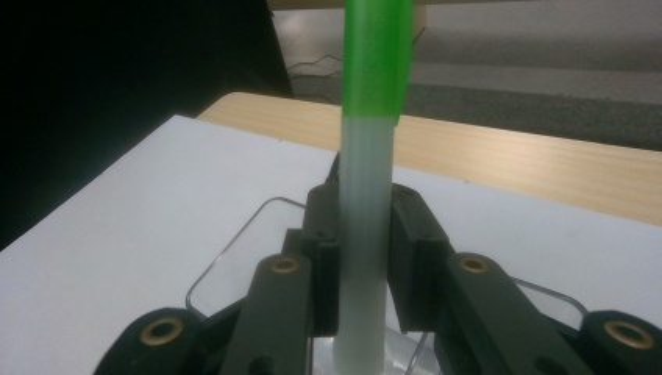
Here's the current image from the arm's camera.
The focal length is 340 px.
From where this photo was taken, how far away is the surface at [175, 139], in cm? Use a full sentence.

Along the camera's viewing axis, the surface at [175, 139] is 42.2cm out.

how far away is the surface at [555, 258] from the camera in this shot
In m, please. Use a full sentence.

The distance from the camera to the surface at [555, 258] is 0.214m.

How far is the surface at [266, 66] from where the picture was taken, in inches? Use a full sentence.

From the viewpoint of this photo, the surface at [266, 66] is 42.5in away.

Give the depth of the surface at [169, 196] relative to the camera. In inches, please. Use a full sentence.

The camera sees the surface at [169, 196] at a depth of 13.6in.

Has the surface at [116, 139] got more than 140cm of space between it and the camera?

No

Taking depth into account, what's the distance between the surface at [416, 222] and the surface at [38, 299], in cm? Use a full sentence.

Measured point to point, the surface at [416, 222] and the surface at [38, 299] are 35.4cm apart.

